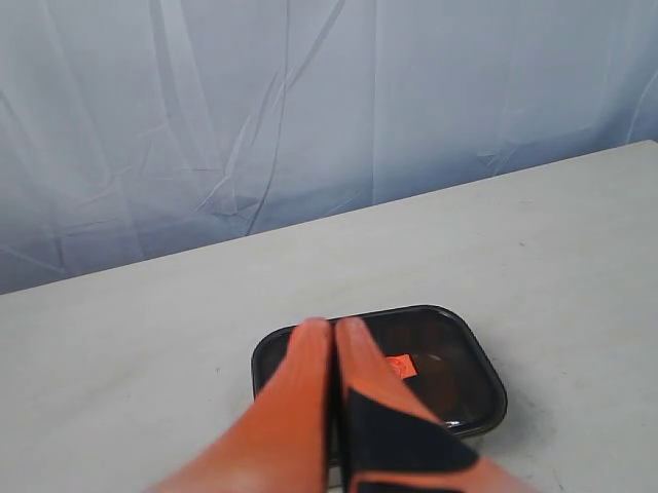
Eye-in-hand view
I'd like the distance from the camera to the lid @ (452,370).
It's 50.8cm away.
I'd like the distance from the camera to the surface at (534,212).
It's 79.9cm away.
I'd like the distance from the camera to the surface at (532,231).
It's 75.9cm away.
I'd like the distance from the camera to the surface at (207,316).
It's 63.2cm away.
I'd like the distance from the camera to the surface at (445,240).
It's 74.6cm away.
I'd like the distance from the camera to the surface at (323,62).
It's 70.9cm away.
